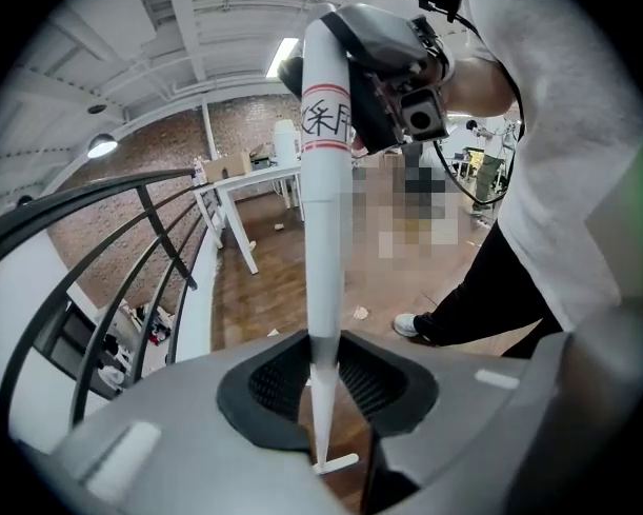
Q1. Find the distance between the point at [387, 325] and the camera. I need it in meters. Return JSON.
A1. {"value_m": 0.81}

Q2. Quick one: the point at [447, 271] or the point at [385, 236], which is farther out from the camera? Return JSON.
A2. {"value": "point at [385, 236]"}

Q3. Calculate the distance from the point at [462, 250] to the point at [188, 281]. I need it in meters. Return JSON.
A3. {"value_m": 2.36}

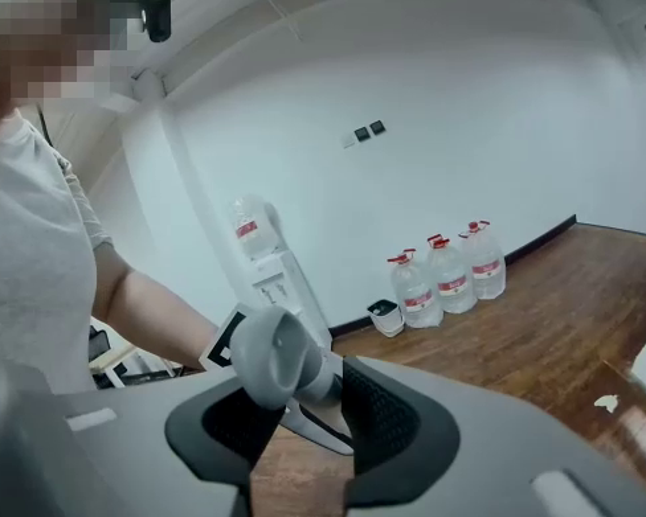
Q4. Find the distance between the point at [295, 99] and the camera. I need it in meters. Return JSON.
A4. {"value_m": 1.25}

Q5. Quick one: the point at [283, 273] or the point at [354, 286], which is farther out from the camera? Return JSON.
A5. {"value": "point at [354, 286]"}

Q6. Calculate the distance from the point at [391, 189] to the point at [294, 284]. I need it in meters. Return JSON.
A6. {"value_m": 0.95}

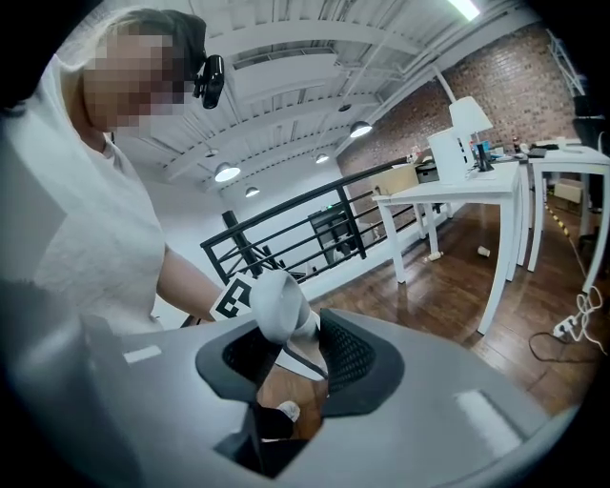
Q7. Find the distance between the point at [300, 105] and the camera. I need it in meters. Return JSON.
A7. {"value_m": 2.50}

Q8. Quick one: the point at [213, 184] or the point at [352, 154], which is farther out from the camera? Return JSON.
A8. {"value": "point at [352, 154]"}

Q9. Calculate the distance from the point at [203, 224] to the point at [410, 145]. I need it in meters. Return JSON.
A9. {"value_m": 5.89}

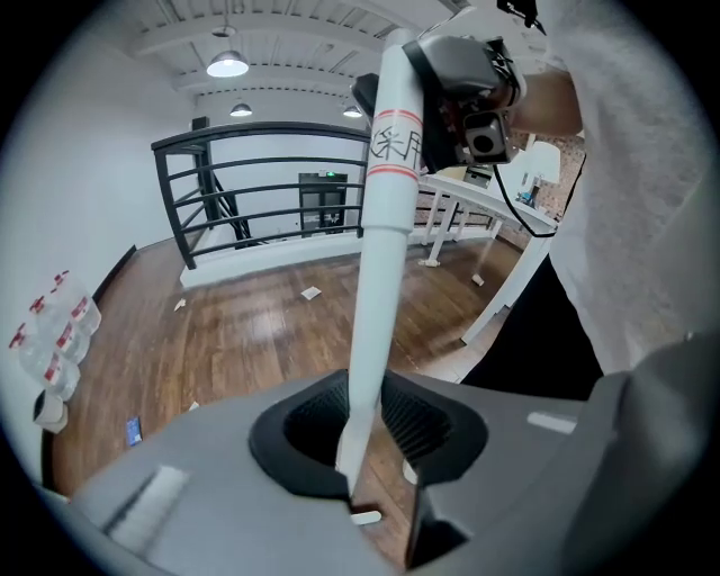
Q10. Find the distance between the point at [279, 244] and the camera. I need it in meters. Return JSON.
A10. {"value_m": 1.32}

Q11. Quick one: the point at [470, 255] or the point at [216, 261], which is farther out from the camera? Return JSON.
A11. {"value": "point at [470, 255]"}

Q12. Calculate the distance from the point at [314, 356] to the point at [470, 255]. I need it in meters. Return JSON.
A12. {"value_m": 2.08}

